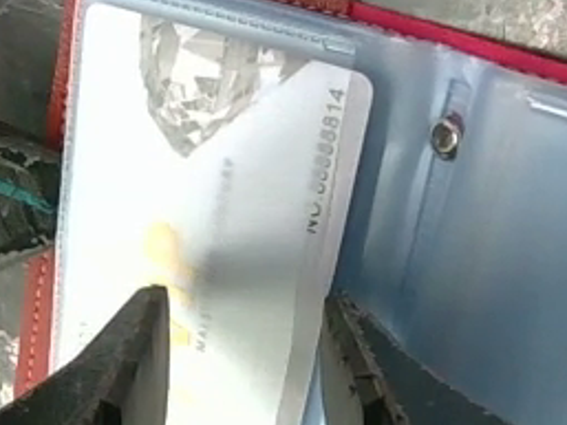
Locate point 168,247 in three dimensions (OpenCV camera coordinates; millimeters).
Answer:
(-21, 6, 155)

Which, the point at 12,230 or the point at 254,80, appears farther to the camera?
the point at 12,230

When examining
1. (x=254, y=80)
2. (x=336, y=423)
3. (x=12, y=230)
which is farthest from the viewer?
(x=12, y=230)

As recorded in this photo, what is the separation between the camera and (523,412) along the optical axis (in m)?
0.134

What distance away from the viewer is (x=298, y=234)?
0.143m

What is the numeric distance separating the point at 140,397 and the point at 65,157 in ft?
0.230

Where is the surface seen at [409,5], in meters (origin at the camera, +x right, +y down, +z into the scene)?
(0.020, -0.033, 0.137)

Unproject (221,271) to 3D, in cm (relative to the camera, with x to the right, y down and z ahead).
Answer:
(-1.1, 1.0, 15.1)

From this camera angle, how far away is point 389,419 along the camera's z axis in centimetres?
9.1

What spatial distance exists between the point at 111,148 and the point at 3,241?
33mm

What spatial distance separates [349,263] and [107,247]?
4.8cm

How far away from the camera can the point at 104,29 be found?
151mm

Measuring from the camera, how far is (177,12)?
0.472ft

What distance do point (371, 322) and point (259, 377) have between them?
3.4 centimetres

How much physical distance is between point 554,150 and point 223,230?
0.056 meters

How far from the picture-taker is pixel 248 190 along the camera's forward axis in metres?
0.145

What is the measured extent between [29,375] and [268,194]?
4.11 inches

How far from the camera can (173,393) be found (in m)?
0.164

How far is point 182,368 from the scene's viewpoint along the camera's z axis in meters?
0.161

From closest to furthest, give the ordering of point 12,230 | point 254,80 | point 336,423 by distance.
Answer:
point 336,423 < point 254,80 < point 12,230

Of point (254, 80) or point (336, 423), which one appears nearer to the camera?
point (336, 423)

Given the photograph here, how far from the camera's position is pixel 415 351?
0.143 metres
